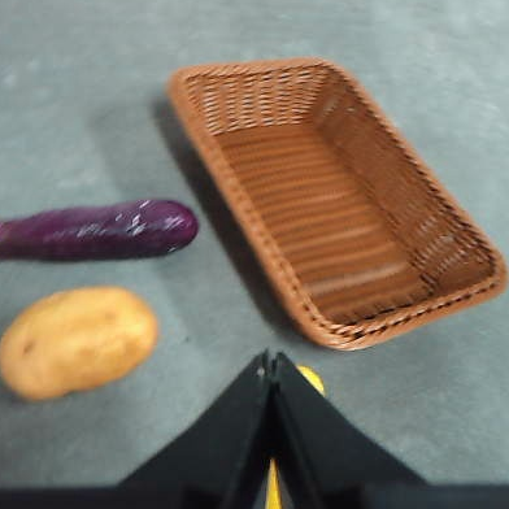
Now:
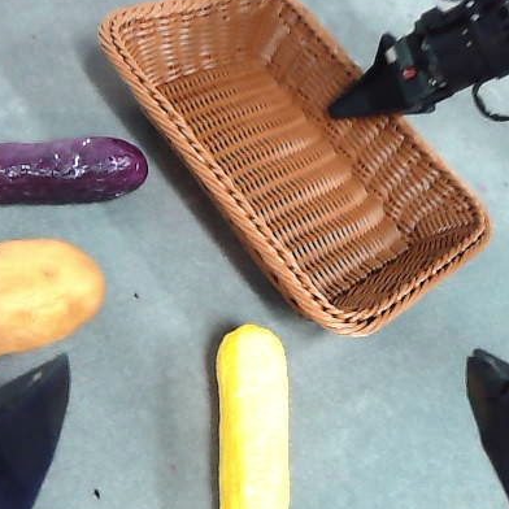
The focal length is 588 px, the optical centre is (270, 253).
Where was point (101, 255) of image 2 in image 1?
[157, 303]
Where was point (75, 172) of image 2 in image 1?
[135, 230]
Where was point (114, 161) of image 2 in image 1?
[169, 220]
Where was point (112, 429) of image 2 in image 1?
hidden
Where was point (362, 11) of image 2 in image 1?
[400, 77]
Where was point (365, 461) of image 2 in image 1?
hidden
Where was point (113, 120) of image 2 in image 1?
[169, 185]
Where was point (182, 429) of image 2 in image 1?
hidden
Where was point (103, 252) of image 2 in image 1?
[158, 301]
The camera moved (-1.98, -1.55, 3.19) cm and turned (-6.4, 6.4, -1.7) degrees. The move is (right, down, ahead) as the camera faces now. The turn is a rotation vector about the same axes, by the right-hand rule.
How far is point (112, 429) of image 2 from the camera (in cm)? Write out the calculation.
Match in image 1: hidden, so can't triangulate
Depth by eye ~ 33.9 cm
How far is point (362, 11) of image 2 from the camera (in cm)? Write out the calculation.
Match in image 1: (400, 77)
Lens distortion: small
Corrected for the turn = (400, 77) rotated by (6.4, -6.4, 1.7) degrees = (342, 10)
Shift in x = 342 - 362 = -20 px
Pixels from centre = 342 - 270 = 72 px
Depth = (focal length * move right - pixels from centre * move ahead) / shift = (588 * (-1.98) - 72 * 3.19) / (-20) = (-1164.24 - 229.68) / (-20) = -1393.92 / (-20) = 69.7 cm
